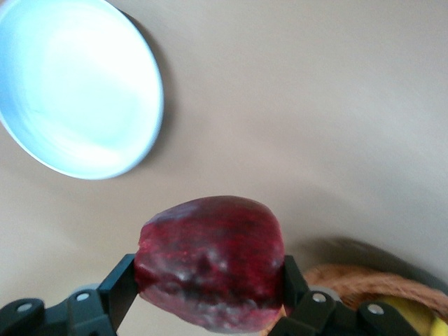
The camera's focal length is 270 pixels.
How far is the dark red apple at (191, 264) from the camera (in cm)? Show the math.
Physical span ~ 7.6 cm
Edge pixels: (134, 264), (283, 264)
Span in the image = 283 - 134 = 149 px
Depth = focal length * physical span / span in the image = 270 * 7.6 / 149 = 13.8 cm
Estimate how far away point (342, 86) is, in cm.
28.4
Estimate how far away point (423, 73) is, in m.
0.272
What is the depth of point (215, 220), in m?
0.138
